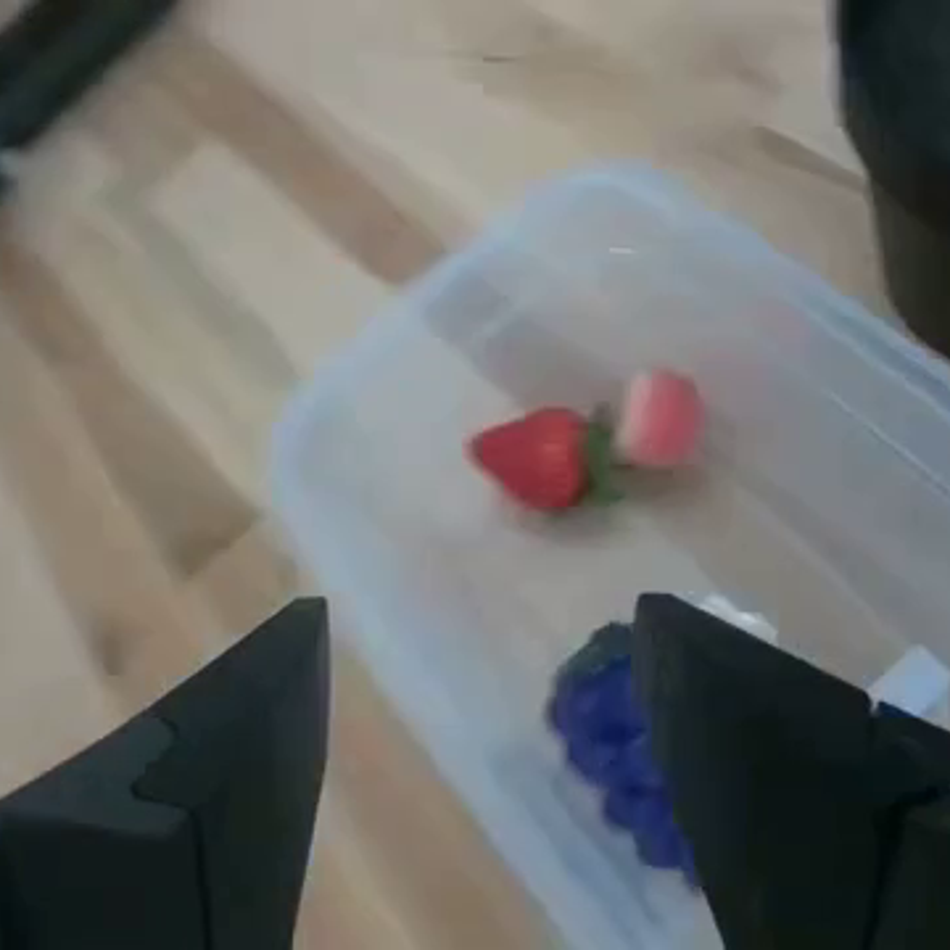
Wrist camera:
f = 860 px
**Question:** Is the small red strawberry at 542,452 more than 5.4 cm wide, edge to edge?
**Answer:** No.

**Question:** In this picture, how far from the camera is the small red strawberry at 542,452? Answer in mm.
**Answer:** 247 mm.

